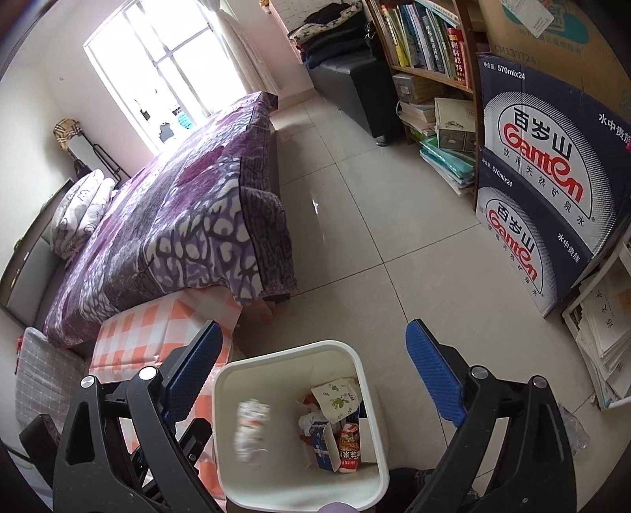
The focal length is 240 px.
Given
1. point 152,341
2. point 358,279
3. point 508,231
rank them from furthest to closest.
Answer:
point 358,279 > point 508,231 > point 152,341

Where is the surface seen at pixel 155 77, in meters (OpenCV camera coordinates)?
(-1.615, -1.817, 1.525)

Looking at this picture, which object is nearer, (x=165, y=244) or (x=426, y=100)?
(x=165, y=244)

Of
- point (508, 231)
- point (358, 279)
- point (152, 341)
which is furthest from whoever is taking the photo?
point (358, 279)

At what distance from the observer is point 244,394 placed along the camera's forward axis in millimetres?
339

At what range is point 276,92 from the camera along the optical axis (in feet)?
5.838

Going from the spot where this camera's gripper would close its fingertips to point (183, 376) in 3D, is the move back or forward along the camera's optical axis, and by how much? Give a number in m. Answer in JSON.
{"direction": "back", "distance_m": 0.056}

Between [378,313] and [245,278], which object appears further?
[378,313]

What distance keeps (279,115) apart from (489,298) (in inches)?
84.05

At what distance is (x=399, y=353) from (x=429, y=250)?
0.286 meters

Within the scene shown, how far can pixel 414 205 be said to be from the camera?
2.348 feet

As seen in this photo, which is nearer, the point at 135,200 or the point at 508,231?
the point at 508,231

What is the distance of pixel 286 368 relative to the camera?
32.5 centimetres

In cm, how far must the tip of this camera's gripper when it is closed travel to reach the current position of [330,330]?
47.4

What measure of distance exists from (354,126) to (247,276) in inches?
44.21

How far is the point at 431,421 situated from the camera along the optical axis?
36.7cm

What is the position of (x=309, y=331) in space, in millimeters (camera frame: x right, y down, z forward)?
(-15, 187, 598)

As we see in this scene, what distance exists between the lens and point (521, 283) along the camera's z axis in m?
0.438

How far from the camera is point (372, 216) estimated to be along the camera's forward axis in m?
0.758

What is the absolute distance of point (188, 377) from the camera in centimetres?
7.6

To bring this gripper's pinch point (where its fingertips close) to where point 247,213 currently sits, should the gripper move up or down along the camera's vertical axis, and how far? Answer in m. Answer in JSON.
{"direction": "up", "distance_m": 0.125}

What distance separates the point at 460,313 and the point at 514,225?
0.792 feet

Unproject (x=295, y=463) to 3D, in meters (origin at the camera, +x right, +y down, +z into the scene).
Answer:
(-0.040, 0.411, 0.357)

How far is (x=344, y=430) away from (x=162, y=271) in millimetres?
512

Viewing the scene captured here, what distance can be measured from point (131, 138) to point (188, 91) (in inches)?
31.46

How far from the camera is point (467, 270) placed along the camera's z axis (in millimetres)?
528

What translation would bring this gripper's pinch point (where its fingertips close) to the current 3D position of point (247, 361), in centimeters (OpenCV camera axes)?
(-9.7, 10.9, 18.1)
